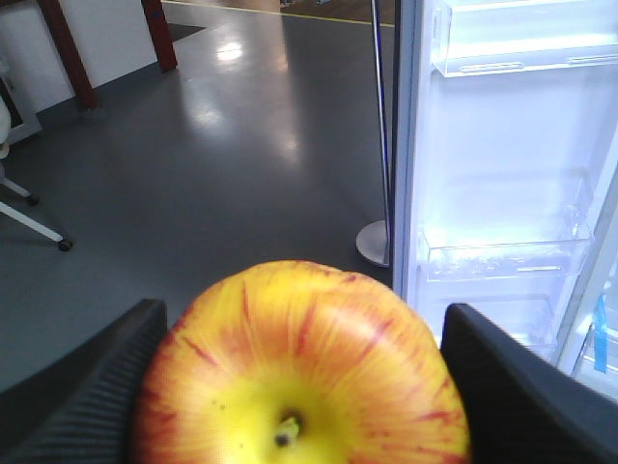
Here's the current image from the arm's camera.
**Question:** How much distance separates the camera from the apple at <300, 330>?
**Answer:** 0.09 m

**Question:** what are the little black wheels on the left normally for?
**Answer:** They let a piece of furniture roll across the floor.

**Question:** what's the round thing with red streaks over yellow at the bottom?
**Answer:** an apple

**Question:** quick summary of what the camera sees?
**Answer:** A red and yellow apple is held close to the camera between two dark gripper fingers, with a grey floor and a lit white unit with clear bins behind it.

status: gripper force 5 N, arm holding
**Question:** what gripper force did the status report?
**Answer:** The gripper force is 5 N.

